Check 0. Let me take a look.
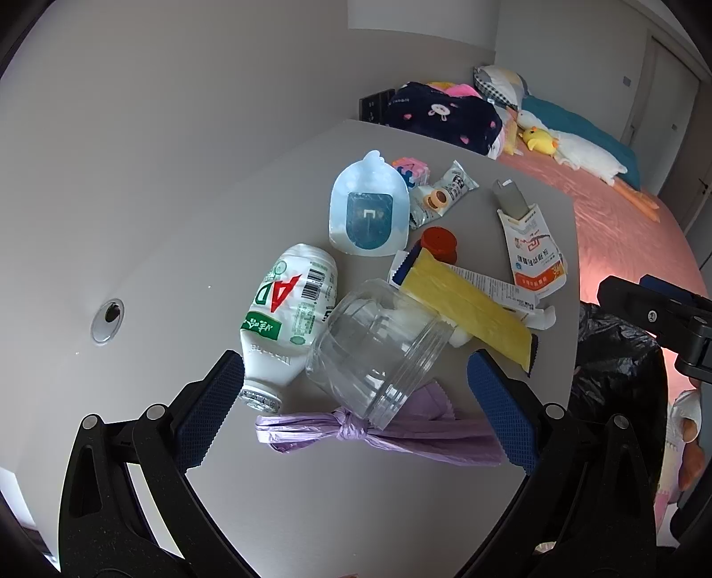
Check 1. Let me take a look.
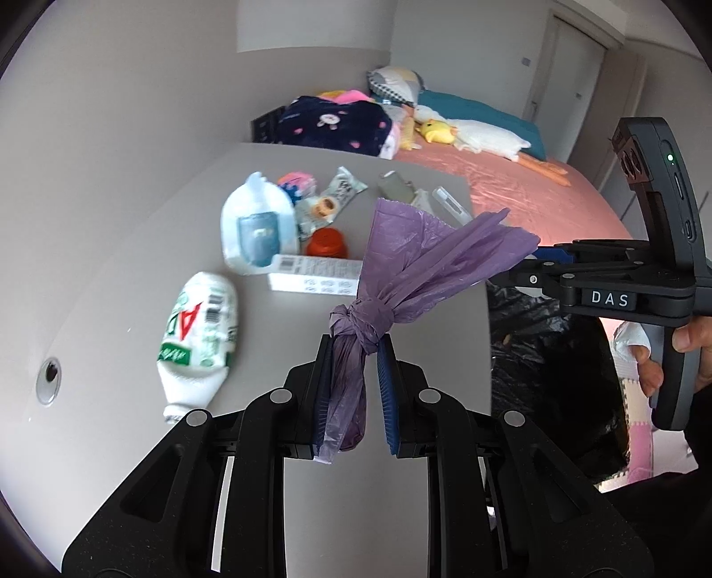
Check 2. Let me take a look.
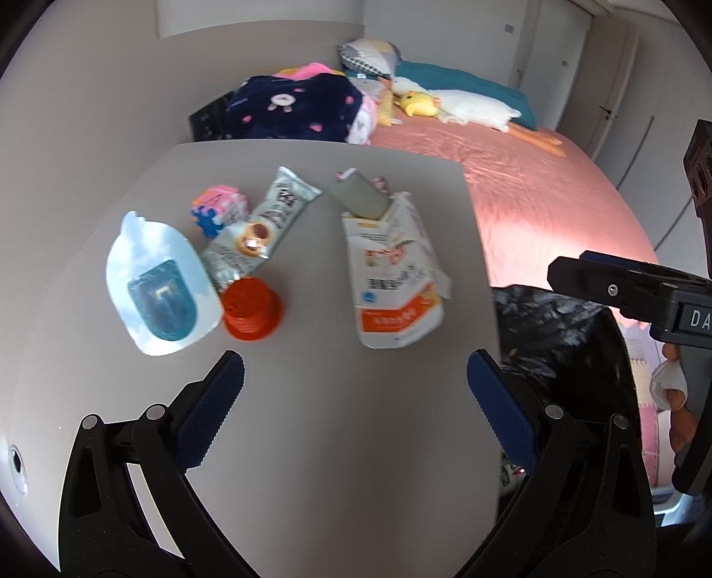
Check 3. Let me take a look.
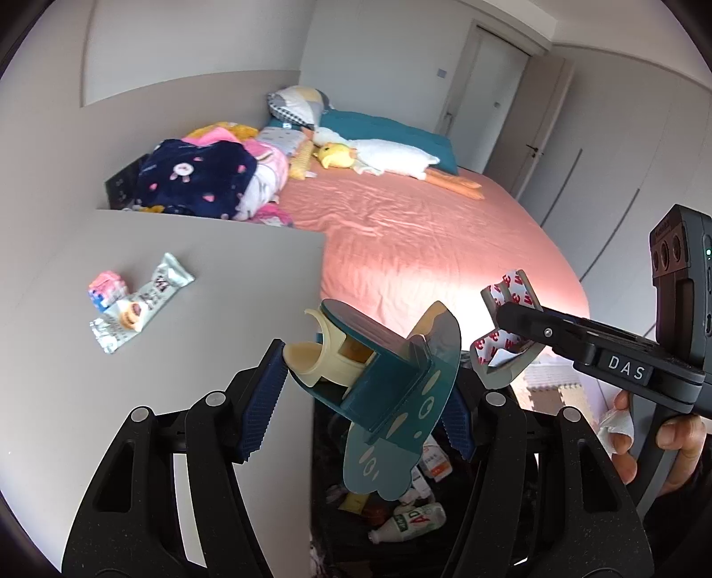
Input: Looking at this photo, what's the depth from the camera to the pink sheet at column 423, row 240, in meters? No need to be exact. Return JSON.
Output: {"result_m": 1.05}
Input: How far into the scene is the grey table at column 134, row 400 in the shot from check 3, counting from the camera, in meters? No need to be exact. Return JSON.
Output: {"result_m": 0.18}
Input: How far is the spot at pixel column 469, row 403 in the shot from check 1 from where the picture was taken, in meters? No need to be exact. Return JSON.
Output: {"result_m": 0.21}
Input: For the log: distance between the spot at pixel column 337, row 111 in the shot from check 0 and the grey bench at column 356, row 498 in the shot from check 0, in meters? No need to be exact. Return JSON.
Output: {"result_m": 0.61}
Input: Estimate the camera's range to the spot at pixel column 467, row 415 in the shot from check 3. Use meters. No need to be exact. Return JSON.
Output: {"result_m": 0.07}
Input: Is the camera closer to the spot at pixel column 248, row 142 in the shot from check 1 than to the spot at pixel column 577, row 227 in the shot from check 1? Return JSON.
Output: {"result": true}
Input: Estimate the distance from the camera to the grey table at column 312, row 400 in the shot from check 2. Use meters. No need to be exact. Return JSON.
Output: {"result_m": 0.16}
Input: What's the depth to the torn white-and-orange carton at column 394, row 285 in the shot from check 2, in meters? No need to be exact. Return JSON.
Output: {"result_m": 0.21}
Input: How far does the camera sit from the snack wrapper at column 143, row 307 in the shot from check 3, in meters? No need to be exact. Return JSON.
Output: {"result_m": 0.23}
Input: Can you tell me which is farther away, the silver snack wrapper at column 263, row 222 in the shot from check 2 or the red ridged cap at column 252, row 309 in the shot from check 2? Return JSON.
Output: {"result": "silver snack wrapper"}
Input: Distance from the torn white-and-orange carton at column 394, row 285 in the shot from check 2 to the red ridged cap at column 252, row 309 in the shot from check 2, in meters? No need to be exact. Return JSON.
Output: {"result_m": 0.11}
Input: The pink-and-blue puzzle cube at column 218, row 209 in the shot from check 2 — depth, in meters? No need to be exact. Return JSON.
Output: {"result_m": 0.21}
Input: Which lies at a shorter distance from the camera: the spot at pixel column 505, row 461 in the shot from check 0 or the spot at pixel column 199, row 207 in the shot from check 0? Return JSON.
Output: {"result": "spot at pixel column 505, row 461 in the shot from check 0"}
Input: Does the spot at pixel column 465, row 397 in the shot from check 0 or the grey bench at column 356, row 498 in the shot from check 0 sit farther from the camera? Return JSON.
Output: {"result": "spot at pixel column 465, row 397 in the shot from check 0"}
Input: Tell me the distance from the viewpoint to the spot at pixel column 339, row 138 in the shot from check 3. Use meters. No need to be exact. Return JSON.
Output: {"result_m": 1.44}
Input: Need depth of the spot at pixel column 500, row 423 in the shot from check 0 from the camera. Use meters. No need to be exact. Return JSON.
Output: {"result_m": 0.07}
